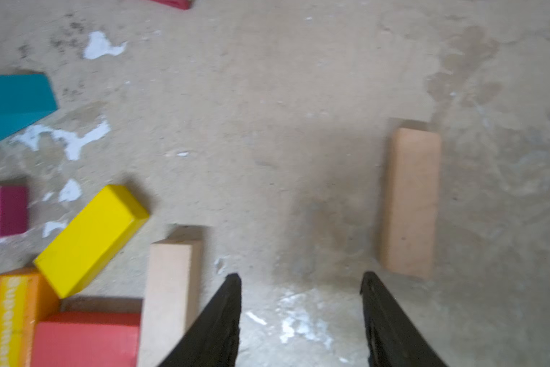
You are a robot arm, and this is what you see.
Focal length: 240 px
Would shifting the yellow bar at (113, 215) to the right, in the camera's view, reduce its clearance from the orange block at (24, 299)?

no

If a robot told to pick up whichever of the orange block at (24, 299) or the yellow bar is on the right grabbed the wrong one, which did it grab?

the orange block

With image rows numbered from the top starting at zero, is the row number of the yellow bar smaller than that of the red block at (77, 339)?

yes

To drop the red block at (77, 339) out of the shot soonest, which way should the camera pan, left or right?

right

